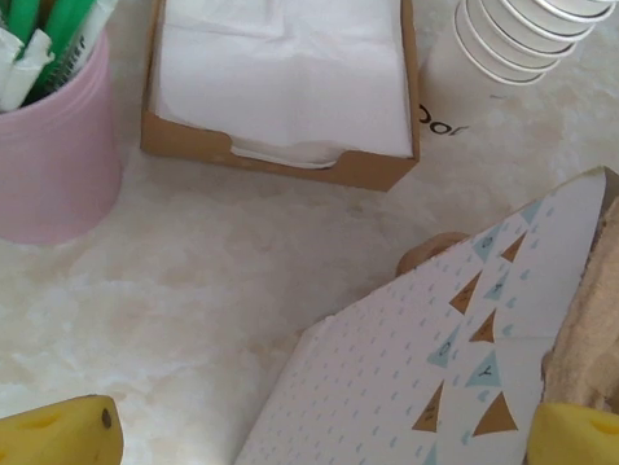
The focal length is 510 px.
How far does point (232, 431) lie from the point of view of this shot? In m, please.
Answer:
about 0.341 meters
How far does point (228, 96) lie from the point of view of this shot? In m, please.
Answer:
about 0.366 meters
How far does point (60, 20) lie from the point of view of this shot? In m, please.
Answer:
about 0.208 meters
